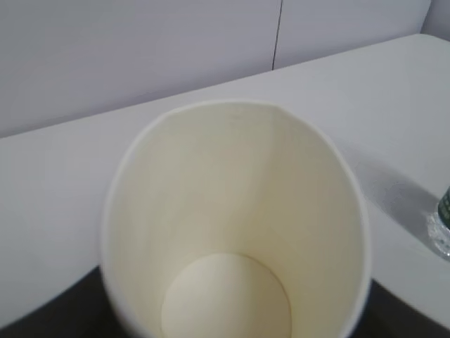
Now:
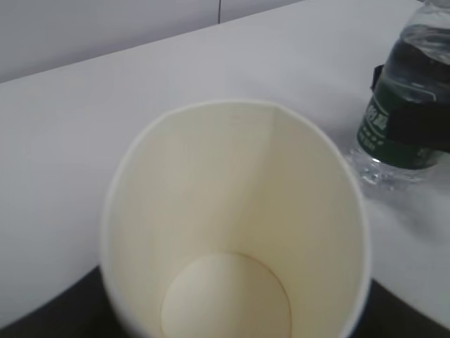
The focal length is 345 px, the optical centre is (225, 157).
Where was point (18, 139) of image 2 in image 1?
[80, 171]
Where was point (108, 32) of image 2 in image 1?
[165, 75]
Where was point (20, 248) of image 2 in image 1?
[75, 274]
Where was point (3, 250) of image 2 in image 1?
[60, 275]
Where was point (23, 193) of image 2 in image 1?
[81, 222]
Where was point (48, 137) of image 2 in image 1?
[106, 170]
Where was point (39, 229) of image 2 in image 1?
[93, 258]
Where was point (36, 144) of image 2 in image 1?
[95, 175]
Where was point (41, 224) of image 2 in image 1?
[96, 253]
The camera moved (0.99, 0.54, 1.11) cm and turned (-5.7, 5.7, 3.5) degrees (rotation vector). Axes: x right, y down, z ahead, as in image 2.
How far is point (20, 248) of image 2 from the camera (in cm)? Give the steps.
Match in image 1: (75, 274)
Lens distortion: small
Corrected for the turn = (75, 274) rotated by (5.7, -5.7, -3.5) degrees = (44, 252)
Shift in x = 44 - 20 = 24 px
Pixels from centre = 44 - 225 = -181 px
Depth = (focal length * move right - pixels from centre * move ahead) / shift = (345 * 0.99 - (-181) * 1.11) / 24 = (341.55 - (-200.91)) / 24 = 542.46 / 24 = 22.6 cm
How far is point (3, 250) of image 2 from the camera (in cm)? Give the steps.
Match in image 1: (60, 275)
Lens distortion: small
Corrected for the turn = (60, 275) rotated by (5.7, -5.7, -3.5) degrees = (28, 254)
Shift in x = 28 - 3 = 25 px
Pixels from centre = 28 - 225 = -197 px
Depth = (focal length * move right - pixels from centre * move ahead) / shift = (345 * 0.99 - (-197) * 1.11) / 25 = (341.55 - (-218.67)) / 25 = 560.22 / 25 = 22.4 cm
